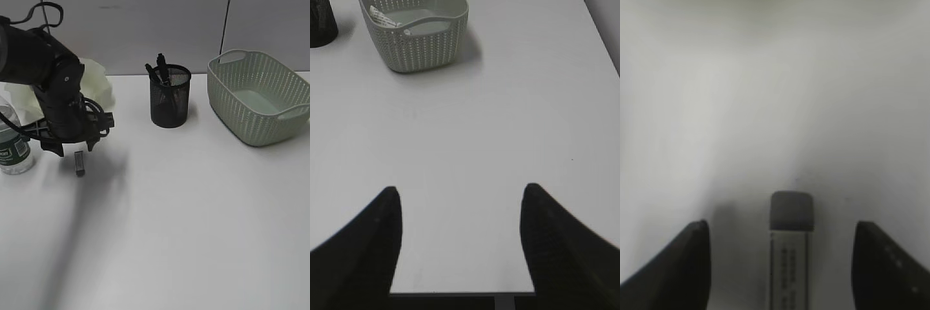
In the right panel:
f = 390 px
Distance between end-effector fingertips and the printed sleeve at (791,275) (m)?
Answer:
About 0.015m
